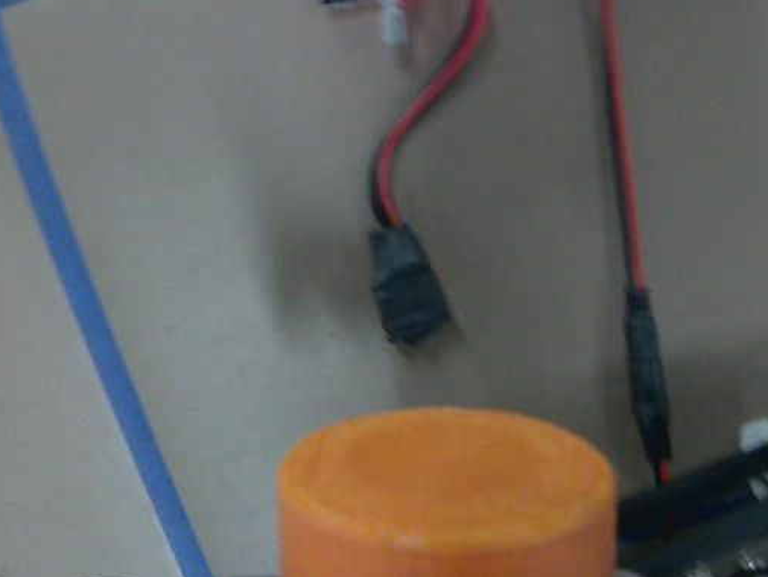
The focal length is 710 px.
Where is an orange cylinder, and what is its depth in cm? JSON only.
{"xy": [440, 527], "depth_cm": 10.2}
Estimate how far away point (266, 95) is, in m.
0.225
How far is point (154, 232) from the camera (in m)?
0.233
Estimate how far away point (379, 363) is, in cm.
24.0
